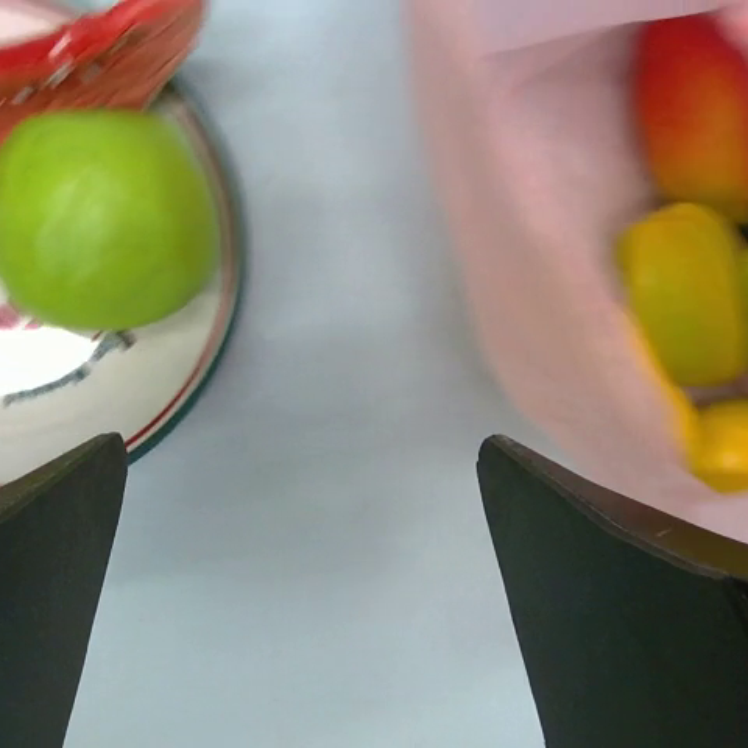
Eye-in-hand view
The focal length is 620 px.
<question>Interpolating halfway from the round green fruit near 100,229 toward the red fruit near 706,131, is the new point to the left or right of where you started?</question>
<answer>Right.</answer>
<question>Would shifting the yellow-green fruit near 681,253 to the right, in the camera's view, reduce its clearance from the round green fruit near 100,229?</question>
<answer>No.</answer>
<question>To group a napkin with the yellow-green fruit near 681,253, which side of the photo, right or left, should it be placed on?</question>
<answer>Right.</answer>
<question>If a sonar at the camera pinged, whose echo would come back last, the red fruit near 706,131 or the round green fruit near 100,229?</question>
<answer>The red fruit.</answer>
